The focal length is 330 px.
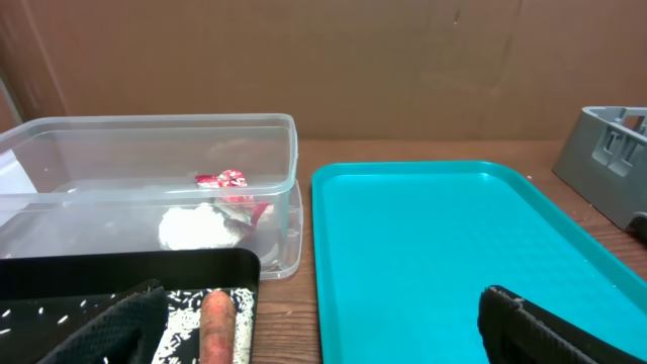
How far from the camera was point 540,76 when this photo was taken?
1.880ft

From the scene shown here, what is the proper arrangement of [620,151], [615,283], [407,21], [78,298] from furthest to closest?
[407,21]
[620,151]
[615,283]
[78,298]

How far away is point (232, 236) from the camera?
0.29 m

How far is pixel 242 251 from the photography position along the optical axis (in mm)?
284

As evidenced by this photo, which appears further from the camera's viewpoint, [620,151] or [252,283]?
[620,151]

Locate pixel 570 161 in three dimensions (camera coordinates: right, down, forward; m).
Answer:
(0.371, -0.032, 0.490)

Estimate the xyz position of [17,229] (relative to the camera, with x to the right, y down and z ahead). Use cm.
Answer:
(-25.2, 3.8, 26.7)

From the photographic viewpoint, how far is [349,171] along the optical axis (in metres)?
0.49

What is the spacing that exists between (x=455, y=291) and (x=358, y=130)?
0.37 metres

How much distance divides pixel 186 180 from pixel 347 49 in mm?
328

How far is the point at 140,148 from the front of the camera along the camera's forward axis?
426 mm

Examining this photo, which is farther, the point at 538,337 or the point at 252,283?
the point at 252,283

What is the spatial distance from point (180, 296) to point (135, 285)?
4.1cm

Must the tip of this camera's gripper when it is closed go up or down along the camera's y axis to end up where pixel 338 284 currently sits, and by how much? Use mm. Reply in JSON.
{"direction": "down", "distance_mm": 64}

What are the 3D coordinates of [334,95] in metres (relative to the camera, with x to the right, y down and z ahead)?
(0.016, -0.154, 0.582)

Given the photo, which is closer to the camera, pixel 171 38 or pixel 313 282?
pixel 313 282

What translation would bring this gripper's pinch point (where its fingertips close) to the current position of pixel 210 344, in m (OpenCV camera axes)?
(-0.080, 0.082, 0.137)

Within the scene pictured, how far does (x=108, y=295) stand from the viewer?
29.6 centimetres

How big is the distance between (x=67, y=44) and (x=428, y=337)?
67.3 cm

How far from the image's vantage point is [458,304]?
0.30 metres

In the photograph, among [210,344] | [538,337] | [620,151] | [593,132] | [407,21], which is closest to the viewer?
[538,337]

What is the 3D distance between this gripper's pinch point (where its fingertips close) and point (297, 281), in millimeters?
234

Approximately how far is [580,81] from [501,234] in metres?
0.40

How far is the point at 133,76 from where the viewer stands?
55.9 centimetres

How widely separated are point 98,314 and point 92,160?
0.44 m

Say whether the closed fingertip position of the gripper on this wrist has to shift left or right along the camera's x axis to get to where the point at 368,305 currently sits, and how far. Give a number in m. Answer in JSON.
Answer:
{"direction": "right", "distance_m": 0.040}

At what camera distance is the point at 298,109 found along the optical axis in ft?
1.95
